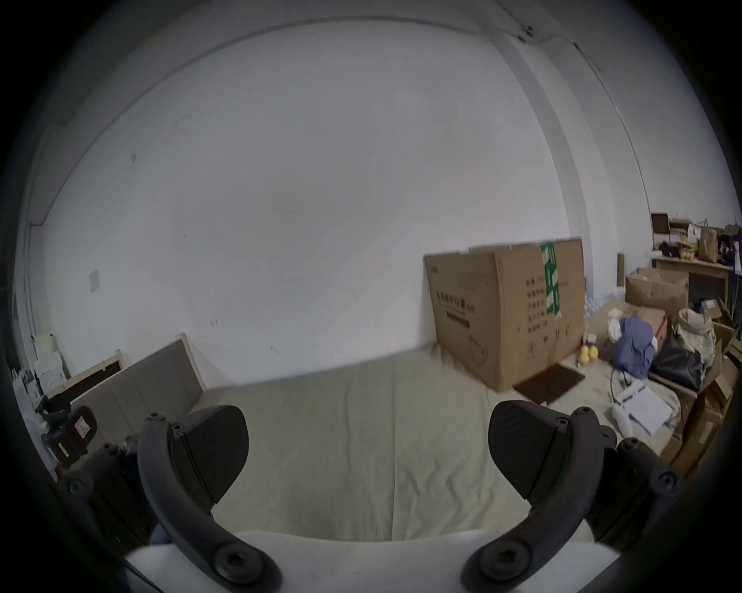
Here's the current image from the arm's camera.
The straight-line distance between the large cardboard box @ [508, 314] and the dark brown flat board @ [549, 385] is 34 cm.
